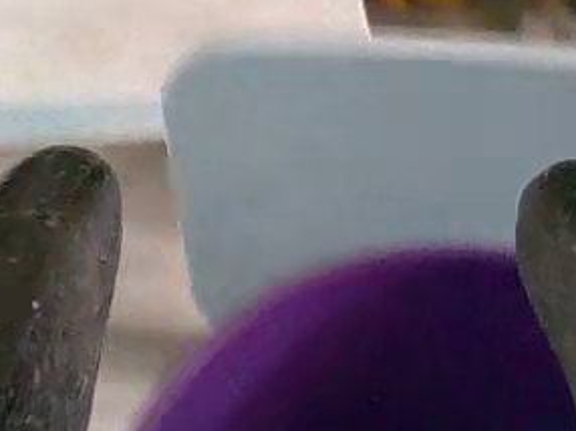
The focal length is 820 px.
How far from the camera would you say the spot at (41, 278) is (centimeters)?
It's 7.2 cm away.

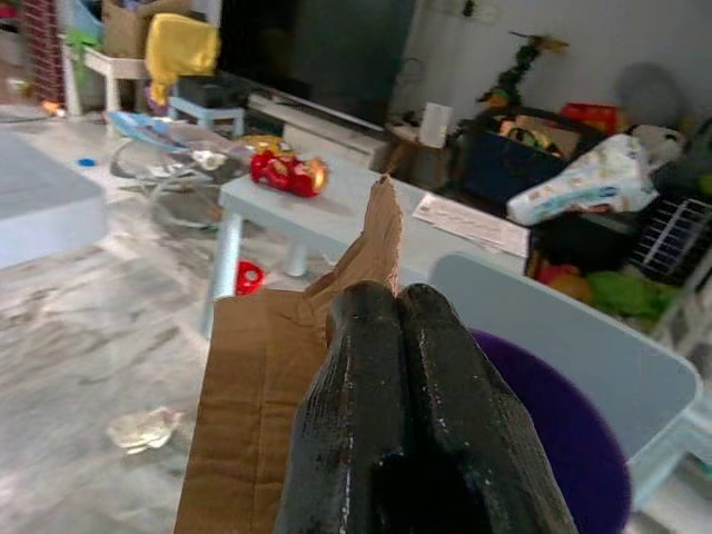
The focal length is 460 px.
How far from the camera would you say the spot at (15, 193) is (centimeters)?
It's 37.2 cm away.

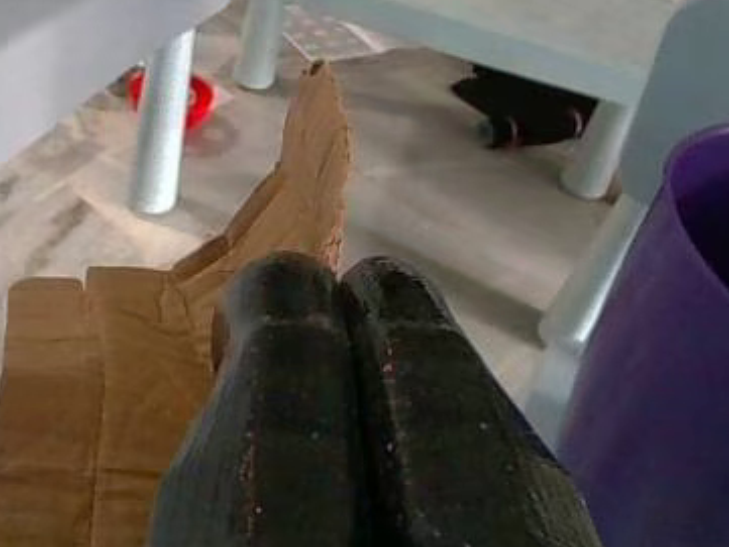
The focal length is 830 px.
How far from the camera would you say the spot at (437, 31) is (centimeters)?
It's 94.0 cm away.

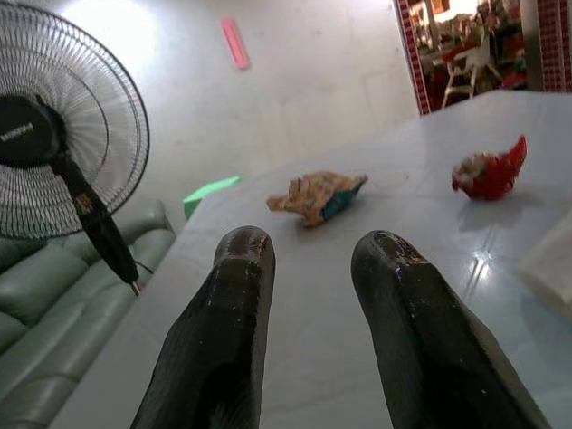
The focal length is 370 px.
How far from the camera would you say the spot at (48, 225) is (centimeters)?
It's 78.4 cm away.

